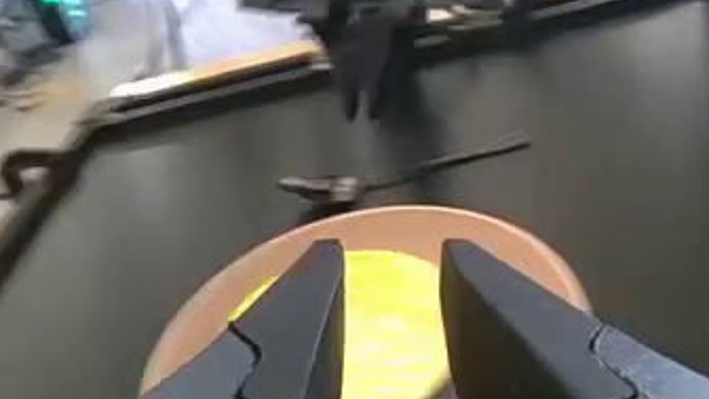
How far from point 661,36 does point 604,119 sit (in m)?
0.16

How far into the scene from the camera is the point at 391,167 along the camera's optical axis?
57.7cm

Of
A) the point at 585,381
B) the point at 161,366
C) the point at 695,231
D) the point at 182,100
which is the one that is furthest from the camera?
the point at 182,100

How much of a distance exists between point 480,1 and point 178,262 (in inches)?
11.81

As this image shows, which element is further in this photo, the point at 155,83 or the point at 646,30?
the point at 155,83

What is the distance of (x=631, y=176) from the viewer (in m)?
0.48

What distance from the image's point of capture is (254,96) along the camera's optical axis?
0.80 m

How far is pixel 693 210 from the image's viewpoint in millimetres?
435

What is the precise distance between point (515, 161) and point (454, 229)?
0.15 m

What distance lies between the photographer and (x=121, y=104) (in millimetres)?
853

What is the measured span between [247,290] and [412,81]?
1.304ft

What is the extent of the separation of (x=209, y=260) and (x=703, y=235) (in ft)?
1.11

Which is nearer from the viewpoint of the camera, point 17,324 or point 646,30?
point 17,324

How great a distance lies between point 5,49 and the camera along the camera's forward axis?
4539 mm

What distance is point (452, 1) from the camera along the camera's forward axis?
42.0 cm

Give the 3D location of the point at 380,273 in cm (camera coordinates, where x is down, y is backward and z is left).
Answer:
(3.8, -35.6, -1.3)

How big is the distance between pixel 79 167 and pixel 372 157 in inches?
14.03

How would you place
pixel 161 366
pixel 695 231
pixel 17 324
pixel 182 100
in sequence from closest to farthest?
pixel 161 366 → pixel 695 231 → pixel 17 324 → pixel 182 100

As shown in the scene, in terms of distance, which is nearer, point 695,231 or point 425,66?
point 695,231

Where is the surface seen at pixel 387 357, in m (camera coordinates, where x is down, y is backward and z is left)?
(0.069, -0.303, -0.014)

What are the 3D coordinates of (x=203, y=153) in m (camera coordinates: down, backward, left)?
(-0.048, -0.700, 0.156)

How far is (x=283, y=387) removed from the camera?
6.3 cm

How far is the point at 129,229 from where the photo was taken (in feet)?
1.98
